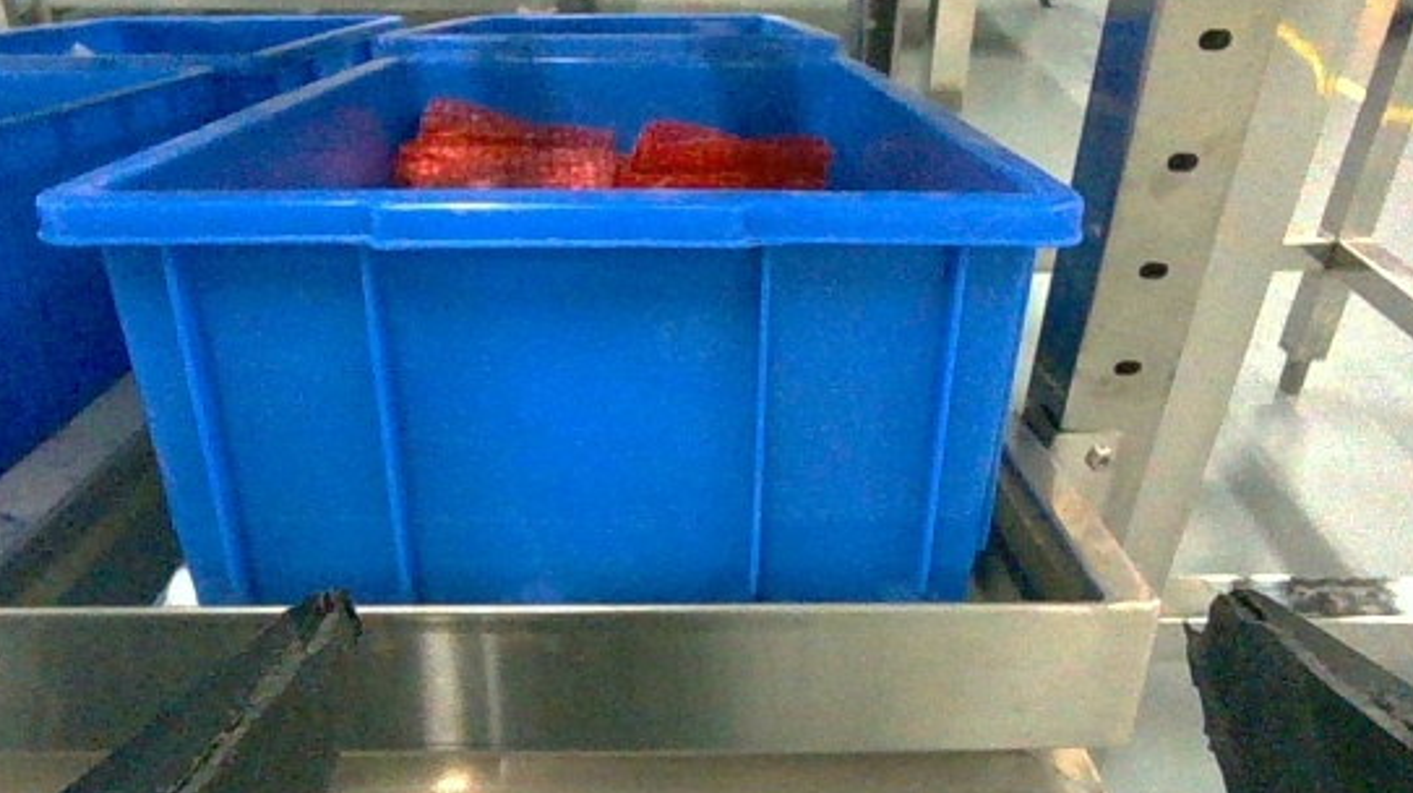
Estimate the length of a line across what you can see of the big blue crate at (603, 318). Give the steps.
Physical size ≈ 31.5 cm
Opposite edges: (121, 318), (1023, 318)
Size in pixels = 1023 − 121 = 902 px
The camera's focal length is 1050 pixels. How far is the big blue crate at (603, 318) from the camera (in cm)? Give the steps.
Distance = focal length × physical size ÷ size in pixels = 1050 × 31.5 ÷ 902 = 36.7 cm
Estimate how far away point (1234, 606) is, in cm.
9.8
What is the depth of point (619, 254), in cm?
34.7
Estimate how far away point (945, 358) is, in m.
0.364
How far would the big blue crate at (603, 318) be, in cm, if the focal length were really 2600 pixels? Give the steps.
Distance = focal length × physical size ÷ size in pixels = 2600 × 31.5 ÷ 902 = 90.8 cm
